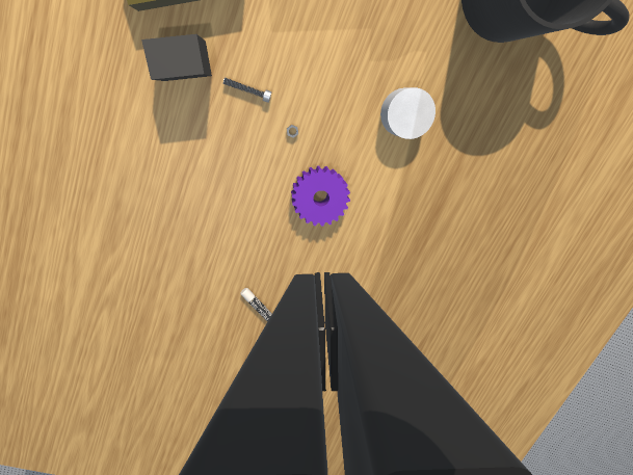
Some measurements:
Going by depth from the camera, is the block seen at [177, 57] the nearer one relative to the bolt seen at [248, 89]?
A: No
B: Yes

B

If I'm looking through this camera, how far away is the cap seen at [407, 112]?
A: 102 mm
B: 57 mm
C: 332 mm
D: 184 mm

C

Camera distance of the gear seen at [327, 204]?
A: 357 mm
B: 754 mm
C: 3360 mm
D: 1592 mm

A

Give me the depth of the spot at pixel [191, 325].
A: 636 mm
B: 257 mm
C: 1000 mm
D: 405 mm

D

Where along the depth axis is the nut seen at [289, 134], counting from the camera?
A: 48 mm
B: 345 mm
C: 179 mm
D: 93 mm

B

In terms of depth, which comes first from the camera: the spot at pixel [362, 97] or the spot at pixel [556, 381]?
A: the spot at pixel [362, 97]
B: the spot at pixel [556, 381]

A

